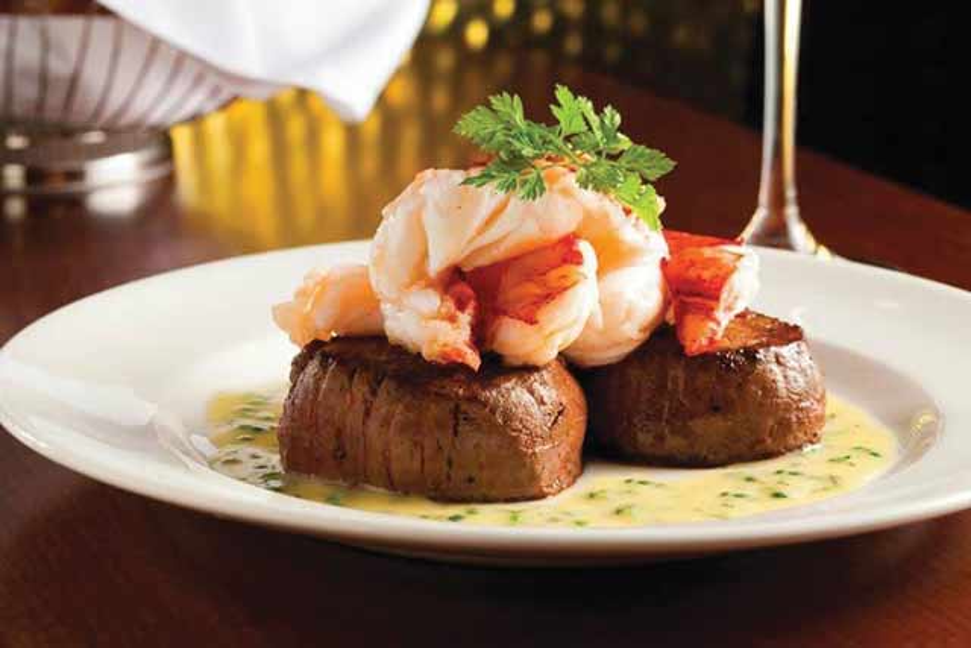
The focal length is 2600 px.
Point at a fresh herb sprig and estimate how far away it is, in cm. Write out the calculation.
Position in the image: (565, 149)
Edge pixels: (455, 125), (662, 175)
Apparent size = √((662 - 455)² + (175 - 125)²) = 213 px
Real size ≈ 5.5 cm
Distance = focal length × real size / apparent size = 2600 × 5.5 / 213 = 67.1 cm
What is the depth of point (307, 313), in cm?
67.6
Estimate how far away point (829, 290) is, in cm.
79.4
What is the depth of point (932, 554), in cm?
61.3
